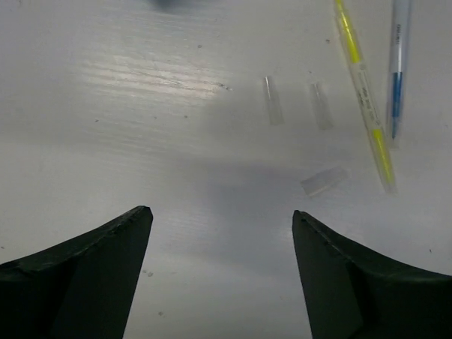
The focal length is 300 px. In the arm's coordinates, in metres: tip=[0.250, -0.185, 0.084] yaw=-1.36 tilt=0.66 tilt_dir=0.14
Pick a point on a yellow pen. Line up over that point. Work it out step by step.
Yellow pen: pixel (350, 44)
Going straight down, the gripper lands at: (218, 182)
Error right in the picture ≈ 0.089 m
Error up in the picture ≈ 0.096 m
Picture right, in the arm's axes = (cos(yaw), sin(yaw)) = (cos(-1.36), sin(-1.36)) = (0.209, -0.978)
Picture up, in the arm's axes = (-sin(yaw), cos(yaw)) = (0.978, 0.209)
Move = error right × picture right + error up × picture up = 0.089 × (0.209, -0.978) + 0.096 × (0.978, 0.209) = (0.112, -0.067) m
Goal = tip + move = (0.250, -0.185) + (0.112, -0.067) = (0.362, -0.252) m
Length of the move = √(0.112² + (-0.067)²) = 0.131 m
Lined up already (within 0.02 m)? 0.131 ≥ 0.02, so no
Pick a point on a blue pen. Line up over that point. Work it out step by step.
Blue pen: pixel (397, 91)
Going straight down, the gripper lands at: (218, 182)
Error right in the picture ≈ 0.126 m
Error up in the picture ≈ 0.067 m
Picture right, in the arm's axes = (cos(yaw), sin(yaw)) = (cos(-1.36), sin(-1.36)) = (0.209, -0.978)
Picture up, in the arm's axes = (-sin(yaw), cos(yaw)) = (0.978, 0.209)
Move = error right × picture right + error up × picture up = 0.126 × (0.209, -0.978) + 0.067 × (0.978, 0.209) = (0.092, -0.109) m
Goal = tip + move = (0.250, -0.185) + (0.092, -0.109) = (0.342, -0.294) m
Length of the move = √(0.092² + (-0.109)²) = 0.143 m
Lined up already (within 0.02 m)? 0.143 ≥ 0.02, so no
